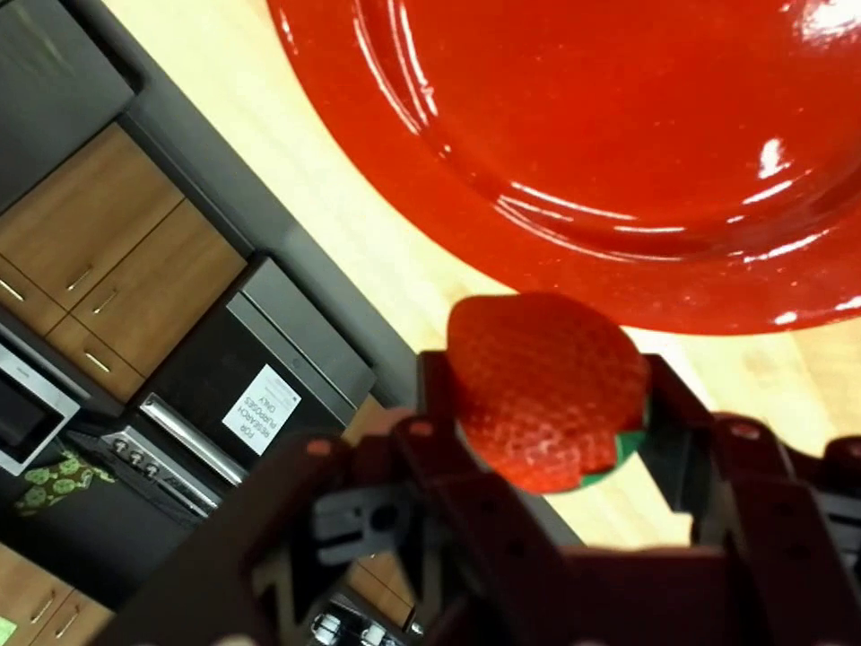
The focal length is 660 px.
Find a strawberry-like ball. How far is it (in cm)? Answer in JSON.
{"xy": [543, 382], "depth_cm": 14.1}
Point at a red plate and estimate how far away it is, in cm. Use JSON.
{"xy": [656, 134], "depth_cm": 24.2}
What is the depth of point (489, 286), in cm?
37.6
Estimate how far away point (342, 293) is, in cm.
266.6
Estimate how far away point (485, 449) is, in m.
0.145
